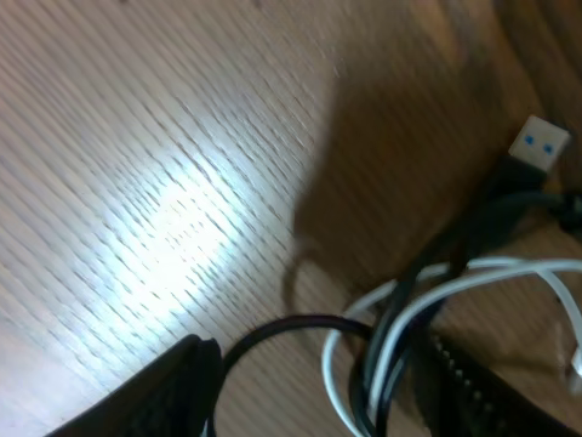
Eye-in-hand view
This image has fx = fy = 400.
1. Is the distance from the camera to point [549, 170] smaller than the distance from the camera to point [336, 415]? True or false?
true
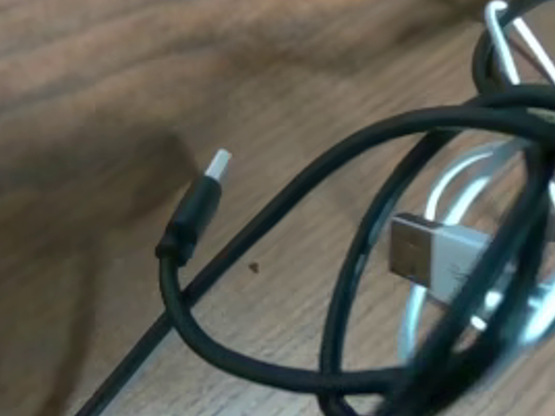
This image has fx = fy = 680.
2. Is the distance from the camera to point [493, 5] smaller than the distance from the camera to point [375, 185]? True or false?
false
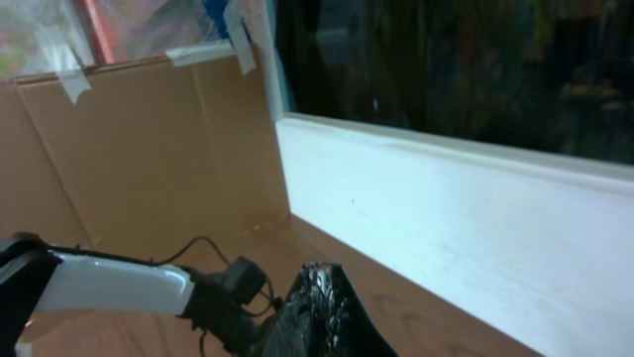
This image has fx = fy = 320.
3. Is the distance from the camera to point [430, 18] smaller than the distance from the camera to point [241, 118]? True or false?
true
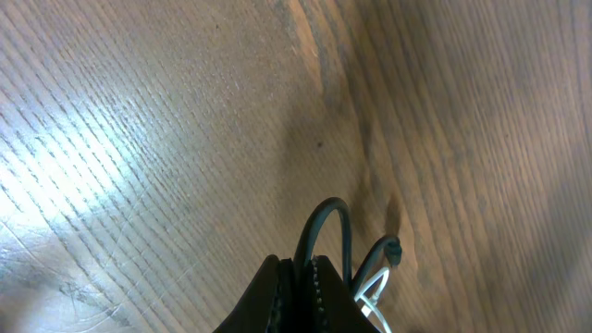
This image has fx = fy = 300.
4. Is the distance from the camera to point [488, 170] smaller than the distance from the camera to point [279, 53]? True or false?
false
